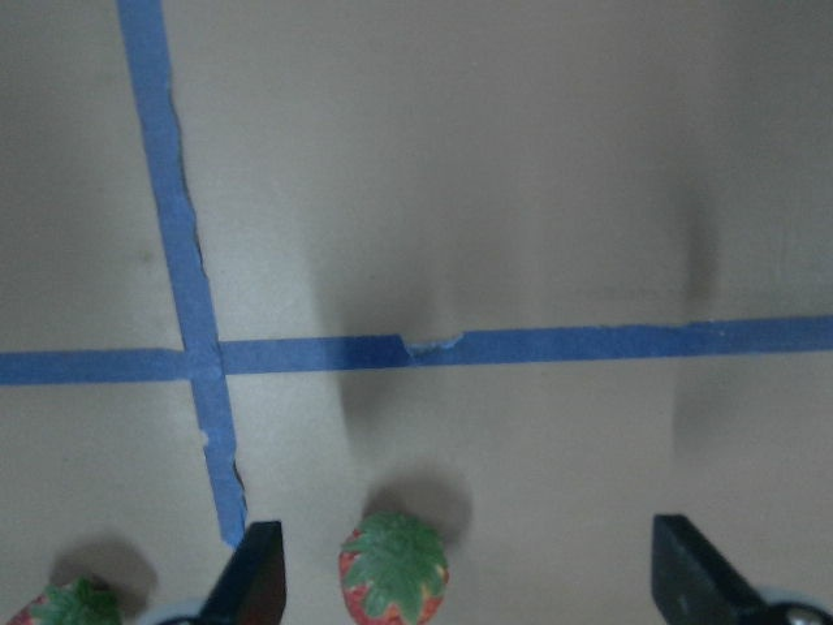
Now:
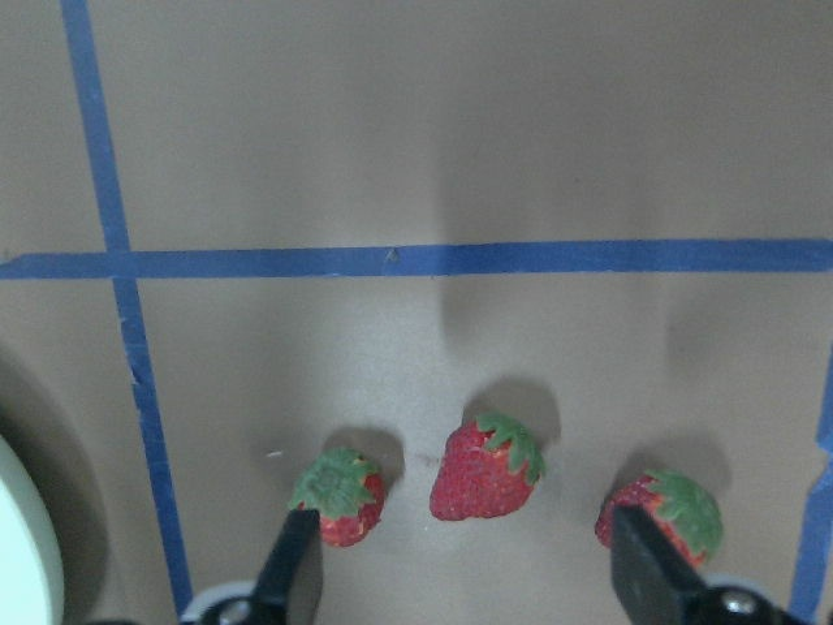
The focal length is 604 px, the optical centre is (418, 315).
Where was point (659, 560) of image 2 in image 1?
on the gripper
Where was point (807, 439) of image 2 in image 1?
[215, 537]
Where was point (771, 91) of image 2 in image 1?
[61, 199]
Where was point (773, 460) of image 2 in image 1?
[191, 558]
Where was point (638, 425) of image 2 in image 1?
[52, 533]
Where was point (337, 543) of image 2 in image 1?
out of view
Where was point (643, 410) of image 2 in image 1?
[52, 519]
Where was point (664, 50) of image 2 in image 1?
out of view
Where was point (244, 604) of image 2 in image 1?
on the gripper
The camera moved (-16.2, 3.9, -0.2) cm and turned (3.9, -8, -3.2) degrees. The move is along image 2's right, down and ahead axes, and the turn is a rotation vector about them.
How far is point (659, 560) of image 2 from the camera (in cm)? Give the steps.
Same point in image 1: it moves with the camera, so can't triangulate
Depth by eye ≈ 13.1 cm
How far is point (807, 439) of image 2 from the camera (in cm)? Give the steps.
Same point in image 1: (215, 537)
Lens distortion: small
Corrected for the turn = (215, 537) rotated by (-3.9, 8, 3.2) degrees = (288, 566)
Shift in x = 288 − 807 = -519 px
Pixels from centre = 288 − 418 = -130 px
Depth = (focal length × move right − pixels from centre × move ahead) ÷ shift = (604 × (-16.2) − (-130) × (-0.2)) ÷ (-519) = (-9784.8 − 26) ÷ (-519) = -9810.8 ÷ (-519) = 18.9 cm
